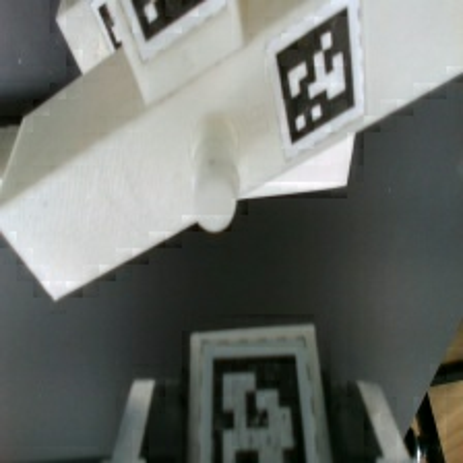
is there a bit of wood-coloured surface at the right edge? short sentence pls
Yes, some wood-coloured surface shows at the lower right edge.
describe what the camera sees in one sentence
White blocky parts with black-and-white square markers sit over a dark grey surface, with gripper fingers at the bottom edge.
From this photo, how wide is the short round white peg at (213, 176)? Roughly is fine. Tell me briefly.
Roughly 1 cm.
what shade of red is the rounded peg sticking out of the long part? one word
White
